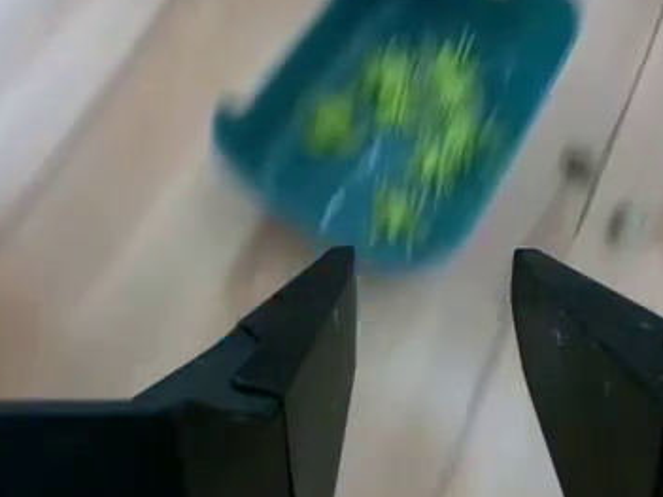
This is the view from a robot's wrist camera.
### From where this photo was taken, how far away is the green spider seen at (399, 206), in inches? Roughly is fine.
Depth: 11 inches.

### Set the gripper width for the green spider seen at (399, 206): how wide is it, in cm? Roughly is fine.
That'd be about 2 centimetres.

